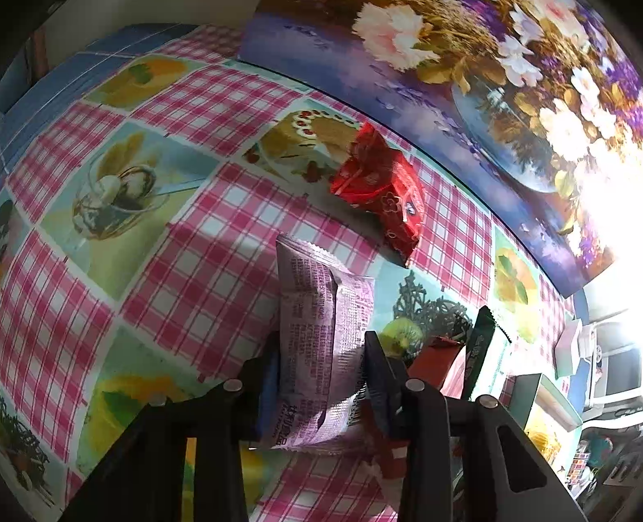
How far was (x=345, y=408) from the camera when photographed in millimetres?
94

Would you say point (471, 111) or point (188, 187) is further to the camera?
point (471, 111)

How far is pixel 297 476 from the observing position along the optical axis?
10.2 cm

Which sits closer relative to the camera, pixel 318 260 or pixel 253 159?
pixel 318 260

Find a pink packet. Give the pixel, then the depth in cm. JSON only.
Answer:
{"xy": [322, 321], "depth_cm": 9.9}

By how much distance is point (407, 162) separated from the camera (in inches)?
5.51

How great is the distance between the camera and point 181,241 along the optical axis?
0.431 feet

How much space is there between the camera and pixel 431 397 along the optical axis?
0.220 ft

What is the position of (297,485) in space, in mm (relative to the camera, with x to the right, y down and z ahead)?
(-14, 127, 99)

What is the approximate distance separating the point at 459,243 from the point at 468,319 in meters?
0.069

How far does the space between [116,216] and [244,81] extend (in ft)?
0.592

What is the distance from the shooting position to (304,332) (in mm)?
98

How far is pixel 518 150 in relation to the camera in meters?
0.186

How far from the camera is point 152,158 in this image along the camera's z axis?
0.467 feet

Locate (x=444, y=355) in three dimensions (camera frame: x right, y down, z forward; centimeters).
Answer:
(6.6, 4.9, 11.6)

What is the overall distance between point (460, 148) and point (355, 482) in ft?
0.993

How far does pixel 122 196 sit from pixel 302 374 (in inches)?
6.27
